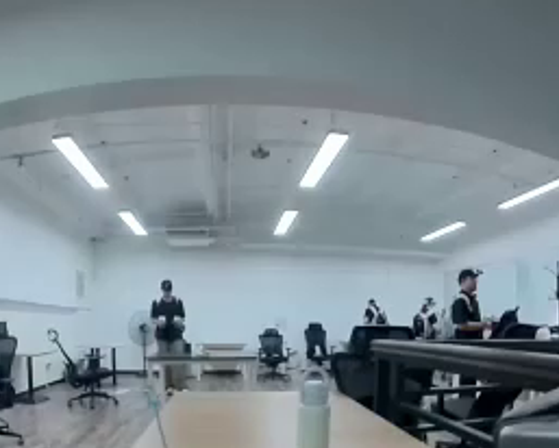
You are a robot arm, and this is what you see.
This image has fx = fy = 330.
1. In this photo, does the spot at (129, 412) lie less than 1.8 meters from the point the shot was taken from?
No
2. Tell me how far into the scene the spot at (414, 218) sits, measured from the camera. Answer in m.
About 6.44 meters from the camera.
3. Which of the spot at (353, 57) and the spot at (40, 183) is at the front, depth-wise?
Going with the spot at (353, 57).
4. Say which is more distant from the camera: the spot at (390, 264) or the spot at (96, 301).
The spot at (390, 264) is farther.
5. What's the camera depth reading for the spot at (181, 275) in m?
5.56 meters from the camera.
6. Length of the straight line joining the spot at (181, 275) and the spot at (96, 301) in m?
The distance is about 1.64 meters.
